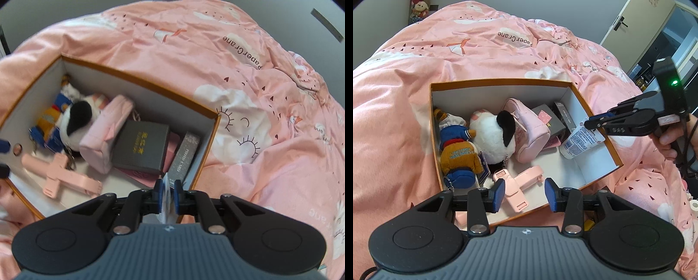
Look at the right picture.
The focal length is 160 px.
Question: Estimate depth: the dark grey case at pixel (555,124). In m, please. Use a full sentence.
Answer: Seen from the camera, the dark grey case at pixel (555,124) lies at a depth of 0.334 meters.

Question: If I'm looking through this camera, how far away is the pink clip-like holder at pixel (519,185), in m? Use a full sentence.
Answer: Measured from the camera, the pink clip-like holder at pixel (519,185) is 0.261 meters away.

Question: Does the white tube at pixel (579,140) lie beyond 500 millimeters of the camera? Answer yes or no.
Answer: No.

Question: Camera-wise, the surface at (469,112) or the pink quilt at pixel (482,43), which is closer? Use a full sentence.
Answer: Between the surface at (469,112) and the pink quilt at pixel (482,43), the one that comes first in depth is the surface at (469,112).

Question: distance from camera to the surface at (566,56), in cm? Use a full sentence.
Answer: The surface at (566,56) sits 71.2 centimeters from the camera.

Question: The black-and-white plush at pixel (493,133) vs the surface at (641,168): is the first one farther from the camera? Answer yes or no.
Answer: No.

